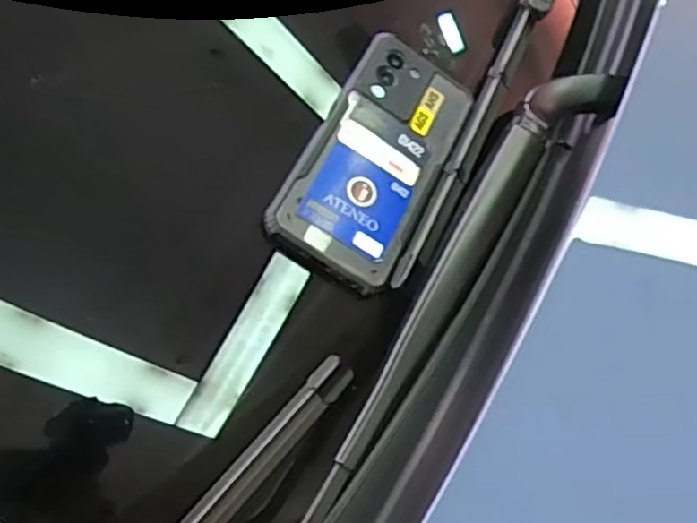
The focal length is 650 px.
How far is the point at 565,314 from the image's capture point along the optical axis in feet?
4.873

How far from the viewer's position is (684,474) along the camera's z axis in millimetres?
1305

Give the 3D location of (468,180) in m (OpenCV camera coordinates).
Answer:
(0.076, -0.051, 0.410)

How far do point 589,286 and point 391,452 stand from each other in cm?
127.3

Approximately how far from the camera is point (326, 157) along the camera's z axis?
377mm

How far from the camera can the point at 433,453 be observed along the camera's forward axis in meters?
0.368

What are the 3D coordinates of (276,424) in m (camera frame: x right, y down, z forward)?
(-0.035, 0.080, 0.319)

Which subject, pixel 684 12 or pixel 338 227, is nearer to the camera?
pixel 338 227

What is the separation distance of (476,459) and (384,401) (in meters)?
0.944

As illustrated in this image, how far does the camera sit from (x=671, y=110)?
5.194ft

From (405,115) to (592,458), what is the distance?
1.149m

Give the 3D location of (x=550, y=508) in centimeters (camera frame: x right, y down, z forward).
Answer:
(42.2, 51.5, 135.2)

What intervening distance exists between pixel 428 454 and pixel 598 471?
1153mm

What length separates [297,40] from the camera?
4.830 feet

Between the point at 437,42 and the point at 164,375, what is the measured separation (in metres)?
1.185

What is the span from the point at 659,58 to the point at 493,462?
101.7 cm

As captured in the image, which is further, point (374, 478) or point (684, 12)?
point (684, 12)

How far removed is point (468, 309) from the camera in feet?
1.296

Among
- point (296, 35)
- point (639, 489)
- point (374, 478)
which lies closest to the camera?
point (374, 478)

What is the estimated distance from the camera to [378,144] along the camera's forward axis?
0.392 m

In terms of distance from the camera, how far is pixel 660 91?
1.566 m

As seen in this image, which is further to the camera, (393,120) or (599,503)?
(599,503)

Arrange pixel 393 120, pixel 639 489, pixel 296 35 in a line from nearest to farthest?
pixel 393 120 < pixel 639 489 < pixel 296 35
